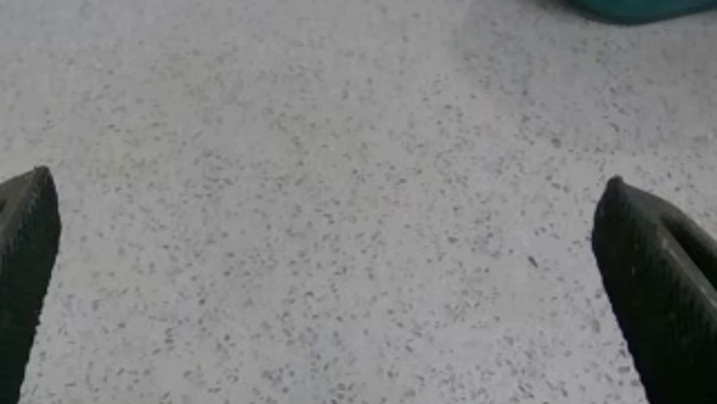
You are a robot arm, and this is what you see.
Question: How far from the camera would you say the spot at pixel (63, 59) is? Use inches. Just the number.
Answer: 18

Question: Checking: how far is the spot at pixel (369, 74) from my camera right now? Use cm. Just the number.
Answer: 45

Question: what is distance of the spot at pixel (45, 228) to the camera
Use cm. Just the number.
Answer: 11

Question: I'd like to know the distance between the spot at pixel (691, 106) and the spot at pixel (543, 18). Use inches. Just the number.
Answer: 4

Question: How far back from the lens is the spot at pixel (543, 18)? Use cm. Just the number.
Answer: 50

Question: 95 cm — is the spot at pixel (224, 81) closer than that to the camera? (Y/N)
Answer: Y.

